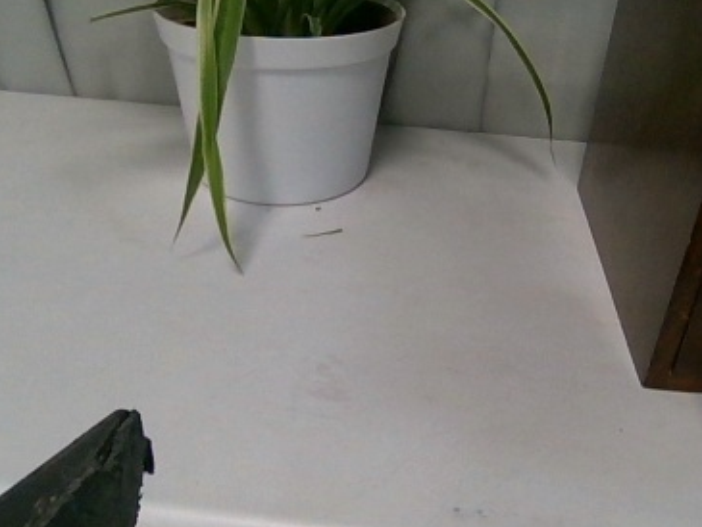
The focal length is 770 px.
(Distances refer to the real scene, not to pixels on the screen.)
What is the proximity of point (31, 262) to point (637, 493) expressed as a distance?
389 millimetres

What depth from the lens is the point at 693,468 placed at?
1.191 ft

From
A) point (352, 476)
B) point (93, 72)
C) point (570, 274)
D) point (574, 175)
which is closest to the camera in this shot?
point (352, 476)

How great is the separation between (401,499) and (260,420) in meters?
0.084

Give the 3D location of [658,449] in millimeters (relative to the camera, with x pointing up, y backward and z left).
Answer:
(-93, -374, -154)

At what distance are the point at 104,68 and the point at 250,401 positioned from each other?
45.4 cm

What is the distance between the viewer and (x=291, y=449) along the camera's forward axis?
368 millimetres

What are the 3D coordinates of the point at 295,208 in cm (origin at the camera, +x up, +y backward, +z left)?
(4.1, -58.2, 4.1)

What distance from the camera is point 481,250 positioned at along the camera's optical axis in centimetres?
54.1

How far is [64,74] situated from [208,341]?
41.6 centimetres

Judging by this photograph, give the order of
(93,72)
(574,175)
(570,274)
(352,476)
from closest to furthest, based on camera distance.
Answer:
1. (352,476)
2. (570,274)
3. (574,175)
4. (93,72)

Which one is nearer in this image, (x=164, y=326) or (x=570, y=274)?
(x=164, y=326)

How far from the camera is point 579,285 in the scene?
0.506m

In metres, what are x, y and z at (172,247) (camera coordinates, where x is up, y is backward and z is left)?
(0.011, -0.525, 0.121)

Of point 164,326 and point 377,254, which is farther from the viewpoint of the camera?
point 377,254

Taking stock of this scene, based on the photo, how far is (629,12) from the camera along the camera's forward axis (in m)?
0.518

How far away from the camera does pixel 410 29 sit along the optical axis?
660 millimetres

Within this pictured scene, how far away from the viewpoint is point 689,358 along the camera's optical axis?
0.397 m

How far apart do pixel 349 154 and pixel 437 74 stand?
0.154 metres

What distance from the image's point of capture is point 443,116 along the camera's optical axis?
2.332 feet

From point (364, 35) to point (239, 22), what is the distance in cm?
10.0

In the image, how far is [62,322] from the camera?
1.478 feet

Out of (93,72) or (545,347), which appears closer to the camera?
(545,347)
